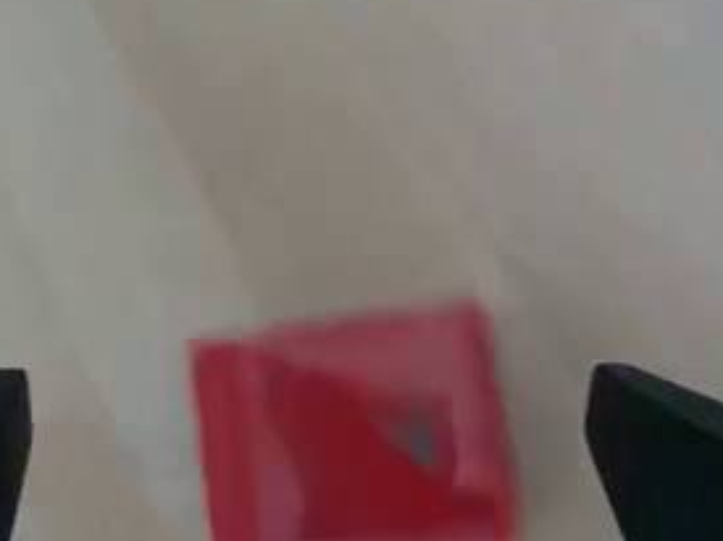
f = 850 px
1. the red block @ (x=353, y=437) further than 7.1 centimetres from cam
Yes
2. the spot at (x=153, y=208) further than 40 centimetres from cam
No
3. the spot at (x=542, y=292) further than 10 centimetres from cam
Yes
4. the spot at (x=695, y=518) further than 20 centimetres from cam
No
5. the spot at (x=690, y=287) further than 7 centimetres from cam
Yes
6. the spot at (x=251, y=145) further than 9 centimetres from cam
Yes
